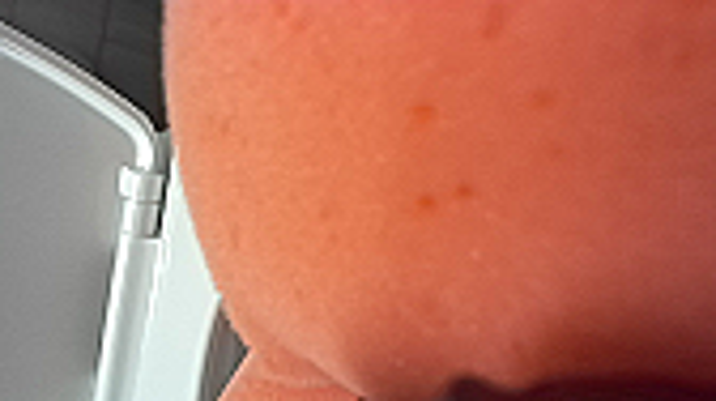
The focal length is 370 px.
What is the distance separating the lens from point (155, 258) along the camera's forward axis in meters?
0.252

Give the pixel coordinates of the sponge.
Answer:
(449,181)

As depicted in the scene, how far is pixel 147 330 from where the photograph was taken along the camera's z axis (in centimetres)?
25.6

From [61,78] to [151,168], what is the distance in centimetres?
7.3

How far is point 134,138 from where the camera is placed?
252 millimetres

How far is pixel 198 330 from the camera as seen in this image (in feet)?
0.773

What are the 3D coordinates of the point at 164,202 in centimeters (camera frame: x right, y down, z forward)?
(-12.6, -0.1, 25.5)

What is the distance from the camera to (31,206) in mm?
236

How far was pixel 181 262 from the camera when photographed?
24.2 centimetres

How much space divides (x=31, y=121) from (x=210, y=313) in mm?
165

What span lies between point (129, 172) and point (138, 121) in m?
0.035

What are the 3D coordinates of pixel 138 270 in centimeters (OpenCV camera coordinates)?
(-14.2, 4.5, 25.1)

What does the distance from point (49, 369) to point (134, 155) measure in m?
0.155

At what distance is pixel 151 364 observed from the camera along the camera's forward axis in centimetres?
25.4

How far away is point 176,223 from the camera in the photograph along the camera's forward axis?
24.3 centimetres
